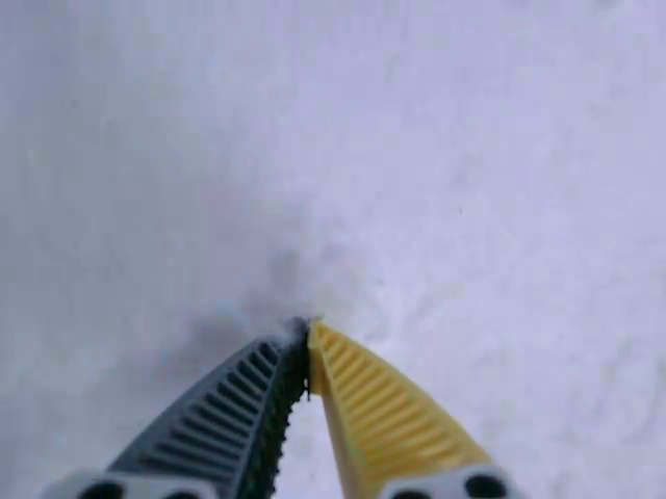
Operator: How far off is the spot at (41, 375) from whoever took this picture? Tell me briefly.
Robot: 0.123 meters.
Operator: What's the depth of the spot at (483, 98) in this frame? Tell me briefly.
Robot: Maybe 0.127 meters.
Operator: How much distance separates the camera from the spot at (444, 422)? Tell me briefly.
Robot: 0.089 meters from the camera.
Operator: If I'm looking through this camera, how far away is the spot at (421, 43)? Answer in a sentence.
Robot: It's about 0.125 meters away.
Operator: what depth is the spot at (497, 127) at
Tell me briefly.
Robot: 0.128 meters.
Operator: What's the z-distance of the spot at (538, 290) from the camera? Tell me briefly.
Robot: Looks like 0.132 meters.
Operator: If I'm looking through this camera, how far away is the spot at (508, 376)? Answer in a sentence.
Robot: It's roughly 0.133 meters from the lens.
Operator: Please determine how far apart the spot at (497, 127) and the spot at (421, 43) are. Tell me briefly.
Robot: Roughly 0.030 meters in a straight line.
